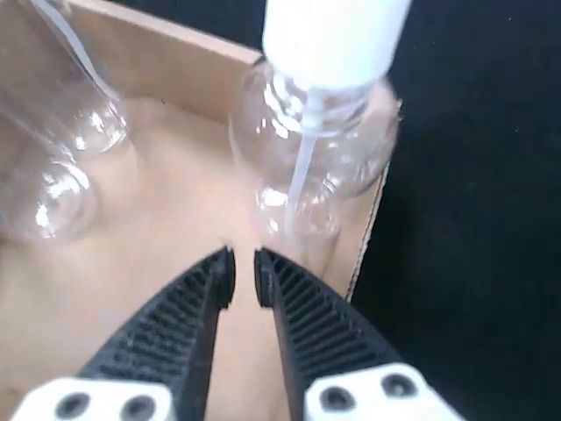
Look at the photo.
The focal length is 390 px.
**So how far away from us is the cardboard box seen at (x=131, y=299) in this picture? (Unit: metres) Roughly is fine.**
0.17 m

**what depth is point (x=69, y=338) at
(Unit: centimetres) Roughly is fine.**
16 cm

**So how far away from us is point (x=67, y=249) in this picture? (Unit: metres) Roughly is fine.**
0.17 m

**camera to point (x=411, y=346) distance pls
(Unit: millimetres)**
161 mm

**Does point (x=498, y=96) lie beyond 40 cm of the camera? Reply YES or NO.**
NO

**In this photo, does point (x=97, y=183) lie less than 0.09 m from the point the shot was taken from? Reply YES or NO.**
NO

